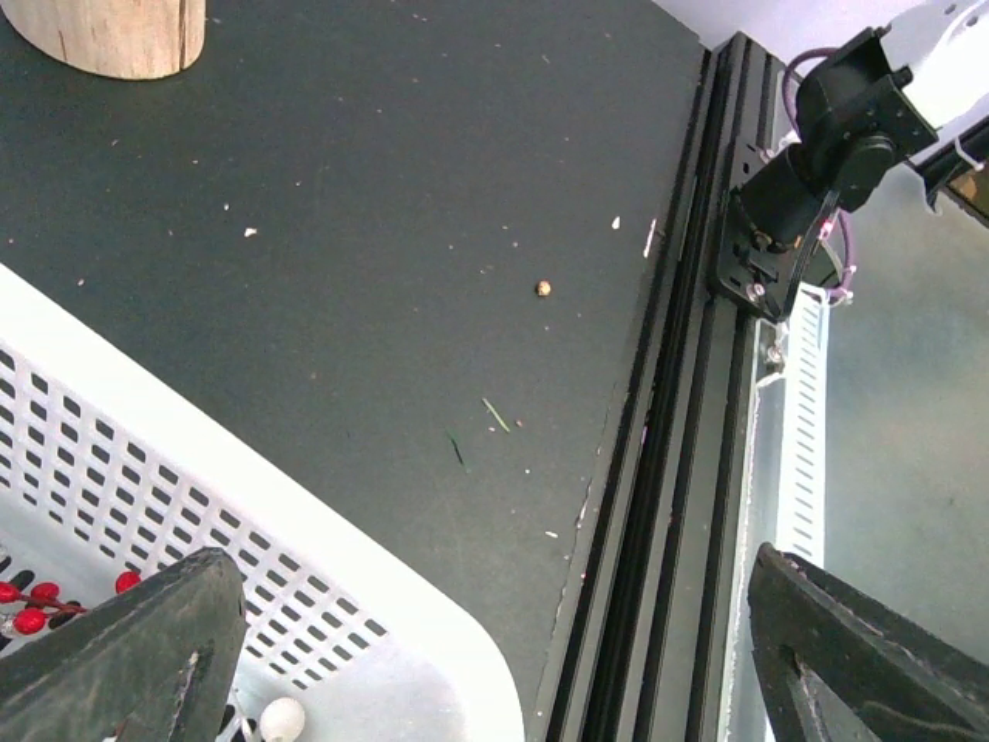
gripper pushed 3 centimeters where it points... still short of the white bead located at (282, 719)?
yes

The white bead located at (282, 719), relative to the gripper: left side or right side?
Left, judging by the image.

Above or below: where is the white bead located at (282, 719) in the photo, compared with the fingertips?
The white bead located at (282, 719) appears below the fingertips in the photo.

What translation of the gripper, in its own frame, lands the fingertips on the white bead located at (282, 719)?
It's 7.9 centimeters to the left, 13.4 centimeters down and 6.9 centimeters forward.

